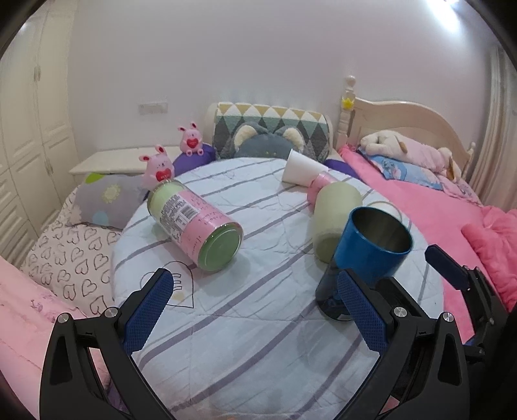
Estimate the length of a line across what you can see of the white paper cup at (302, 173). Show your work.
Real size ≈ 5.9 cm
Endpoints: (297, 184), (310, 158)
Size in pixels = √((310 - 297)² + (184 - 158)²) = 29 px
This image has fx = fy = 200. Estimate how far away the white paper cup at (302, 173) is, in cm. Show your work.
Distance = focal length × real size / size in pixels = 200 × 5.9 / 29 = 40.7 cm
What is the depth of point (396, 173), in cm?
90.9
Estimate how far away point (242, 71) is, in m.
0.994
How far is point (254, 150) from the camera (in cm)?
93.7
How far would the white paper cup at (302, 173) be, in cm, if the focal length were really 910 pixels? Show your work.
Distance = focal length × real size / size in pixels = 910 × 5.9 / 29 = 185.1 cm
